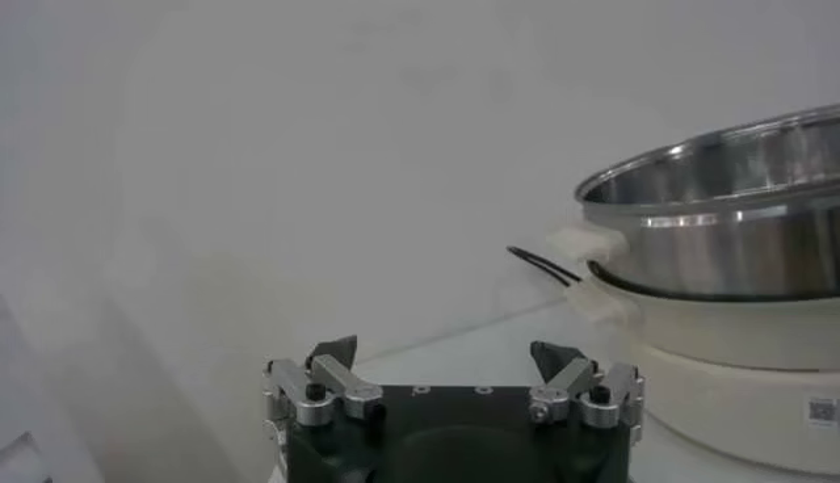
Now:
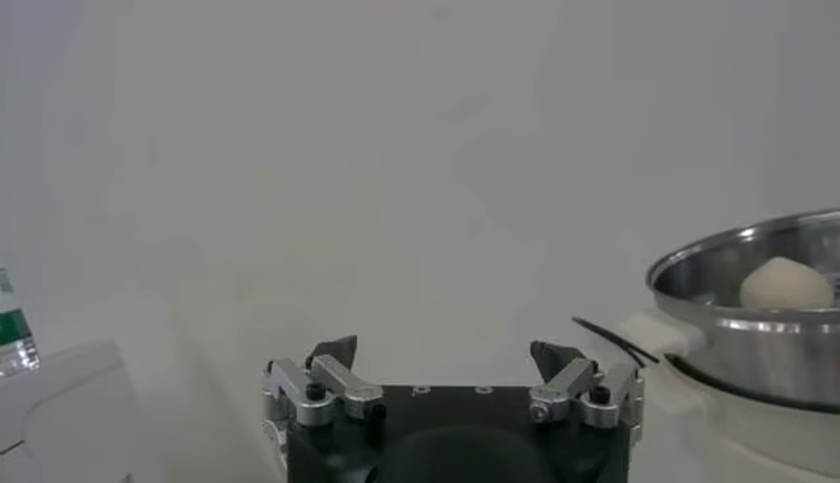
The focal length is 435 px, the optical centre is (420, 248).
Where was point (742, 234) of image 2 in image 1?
[671, 151]
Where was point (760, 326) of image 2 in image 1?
[681, 221]
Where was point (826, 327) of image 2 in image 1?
[739, 214]
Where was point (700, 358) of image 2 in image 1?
[622, 265]
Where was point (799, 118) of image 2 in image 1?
[732, 43]
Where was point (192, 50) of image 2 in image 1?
out of view
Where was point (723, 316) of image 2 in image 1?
[646, 216]
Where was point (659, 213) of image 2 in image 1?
[595, 140]
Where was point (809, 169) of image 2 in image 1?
[737, 96]
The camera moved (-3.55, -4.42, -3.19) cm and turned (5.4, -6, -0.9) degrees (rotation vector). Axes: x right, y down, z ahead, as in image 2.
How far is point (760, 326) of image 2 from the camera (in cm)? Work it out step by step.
In image 1: (681, 221)
Lens distortion: small
Corrected for the turn = (681, 221) rotated by (-5.4, 6, 0.9) degrees = (747, 266)
Shift in y = 266 - 326 = -60 px
Pixels from centre = 266 - 248 = 18 px
Depth = (focal length * move down - pixels from centre * move ahead) / shift = (435 * (-4.42) - 18 * (-3.19)) / (-60) = (-1922.7 - (-57.42)) / (-60) = -1865.28 / (-60) = 31.1 cm
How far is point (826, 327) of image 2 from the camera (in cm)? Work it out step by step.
In image 1: (739, 214)
Lens distortion: small
Corrected for the turn = (739, 214) rotated by (-5.4, 6, 0.9) degrees = (814, 260)
Shift in y = 260 - 327 = -67 px
Pixels from centre = 260 - 248 = 12 px
Depth = (focal length * move down - pixels from centre * move ahead) / shift = (435 * (-4.42) - 12 * (-3.19)) / (-67) = (-1922.7 - (-38.28)) / (-67) = -1884.42 / (-67) = 28.1 cm
